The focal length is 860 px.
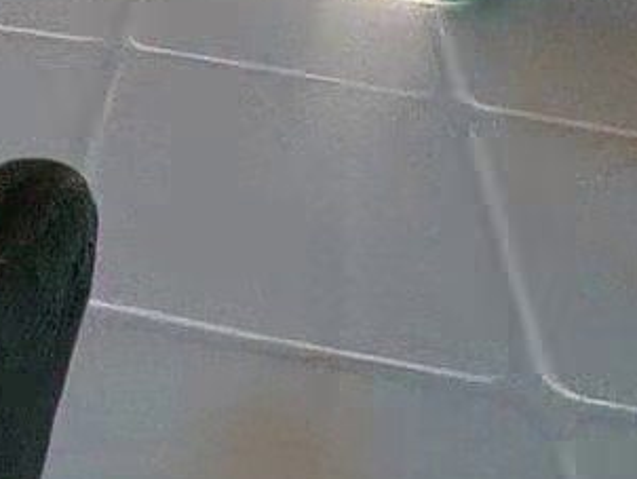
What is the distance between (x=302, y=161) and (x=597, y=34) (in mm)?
138

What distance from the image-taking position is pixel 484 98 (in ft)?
0.869

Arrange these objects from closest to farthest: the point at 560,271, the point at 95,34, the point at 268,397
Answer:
the point at 268,397, the point at 560,271, the point at 95,34

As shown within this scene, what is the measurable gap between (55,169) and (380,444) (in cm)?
9.7

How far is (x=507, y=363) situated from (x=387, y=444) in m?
0.035

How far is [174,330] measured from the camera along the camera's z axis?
0.603 ft

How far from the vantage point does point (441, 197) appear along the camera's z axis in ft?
0.742

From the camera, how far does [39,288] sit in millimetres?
82

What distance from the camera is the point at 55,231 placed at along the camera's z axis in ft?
0.287

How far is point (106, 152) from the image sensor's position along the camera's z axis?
226 millimetres

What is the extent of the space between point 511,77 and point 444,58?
0.075 feet

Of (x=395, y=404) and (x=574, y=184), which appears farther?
(x=574, y=184)

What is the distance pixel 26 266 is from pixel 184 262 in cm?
12.0

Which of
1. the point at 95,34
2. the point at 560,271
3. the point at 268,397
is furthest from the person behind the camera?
the point at 95,34

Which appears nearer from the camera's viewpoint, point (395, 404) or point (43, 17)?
point (395, 404)

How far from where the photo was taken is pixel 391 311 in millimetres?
194

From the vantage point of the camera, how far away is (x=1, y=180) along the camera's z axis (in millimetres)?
90

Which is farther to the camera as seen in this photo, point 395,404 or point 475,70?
point 475,70

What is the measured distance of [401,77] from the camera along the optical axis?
0.881ft

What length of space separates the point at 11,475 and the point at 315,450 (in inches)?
3.72

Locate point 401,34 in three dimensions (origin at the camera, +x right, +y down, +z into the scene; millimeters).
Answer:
(28, -70, 289)

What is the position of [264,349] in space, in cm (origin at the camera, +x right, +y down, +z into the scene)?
(-1.1, 2.3, 18.3)

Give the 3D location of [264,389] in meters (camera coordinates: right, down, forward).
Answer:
(-0.011, 0.030, 0.175)
